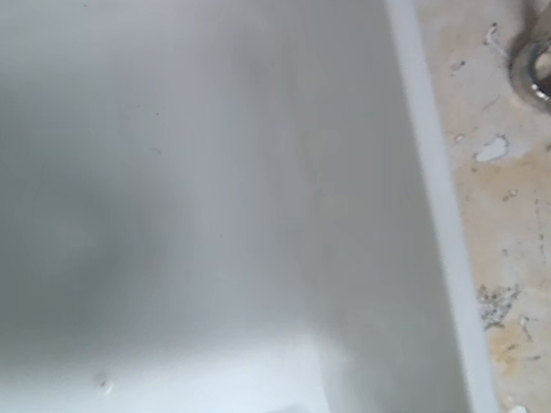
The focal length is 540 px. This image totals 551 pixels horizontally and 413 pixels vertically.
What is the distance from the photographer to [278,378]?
166 mm

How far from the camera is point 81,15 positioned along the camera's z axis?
0.498 feet

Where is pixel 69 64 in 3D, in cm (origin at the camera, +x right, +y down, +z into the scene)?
(-6.2, -4.0, 15.2)

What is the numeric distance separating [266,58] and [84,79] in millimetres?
56

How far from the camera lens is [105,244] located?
15.6 cm

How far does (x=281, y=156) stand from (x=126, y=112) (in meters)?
0.05

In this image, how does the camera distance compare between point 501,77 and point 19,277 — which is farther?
point 501,77

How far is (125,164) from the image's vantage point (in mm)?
156

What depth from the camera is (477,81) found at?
17.4 cm

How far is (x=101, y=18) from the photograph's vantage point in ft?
0.50

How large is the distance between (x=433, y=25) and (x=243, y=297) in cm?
9.8

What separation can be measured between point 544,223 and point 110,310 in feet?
0.44

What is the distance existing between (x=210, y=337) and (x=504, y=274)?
92 millimetres

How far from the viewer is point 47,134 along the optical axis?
0.15 meters

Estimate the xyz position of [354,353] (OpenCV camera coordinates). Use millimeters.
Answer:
(22, 40, 169)

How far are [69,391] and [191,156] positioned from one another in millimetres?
74

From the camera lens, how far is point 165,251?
159mm

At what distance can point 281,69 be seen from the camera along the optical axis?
0.16 m

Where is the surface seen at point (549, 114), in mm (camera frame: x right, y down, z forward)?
(81, -27, 172)
